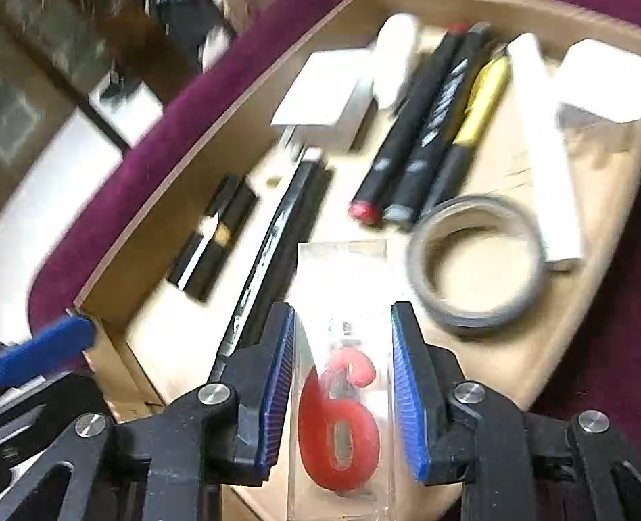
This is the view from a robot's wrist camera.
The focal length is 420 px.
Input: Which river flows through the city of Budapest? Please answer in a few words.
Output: The Danube River
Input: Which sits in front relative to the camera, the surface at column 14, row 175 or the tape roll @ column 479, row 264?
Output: the tape roll @ column 479, row 264
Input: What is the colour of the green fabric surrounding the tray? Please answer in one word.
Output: Purple
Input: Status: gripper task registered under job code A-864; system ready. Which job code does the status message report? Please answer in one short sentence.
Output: The reported job code is A-864.
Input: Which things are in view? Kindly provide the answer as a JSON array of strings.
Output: ["gripper jaws", "wooden tray", "markers", "roll of tape", "clear package with a red item", "white stick-like object", "purple fabric"]
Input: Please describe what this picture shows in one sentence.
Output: A robotic gripper is positioned around a clear package containing a red numeral-shaped item, above a wooden tray that holds markers, a roll of tape and other small items.
